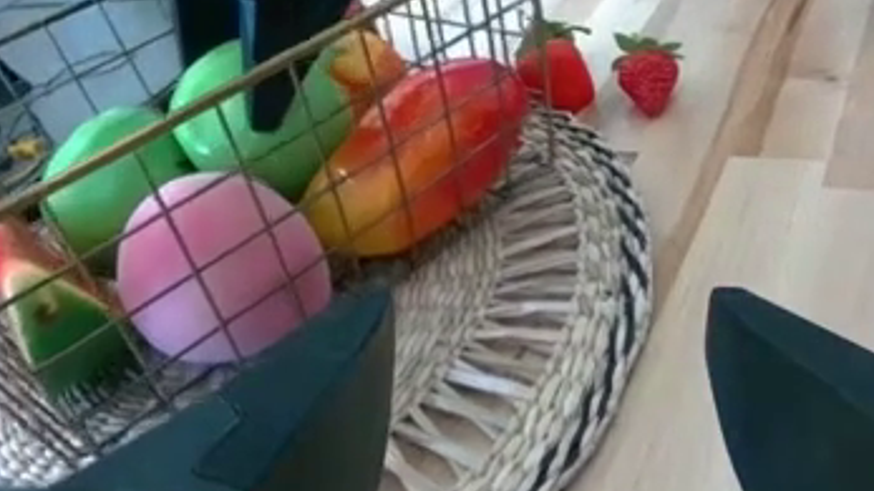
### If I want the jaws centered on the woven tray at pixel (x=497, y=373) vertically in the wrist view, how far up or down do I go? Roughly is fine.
11 cm down.

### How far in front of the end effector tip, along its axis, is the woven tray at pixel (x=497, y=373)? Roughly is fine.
15 cm.

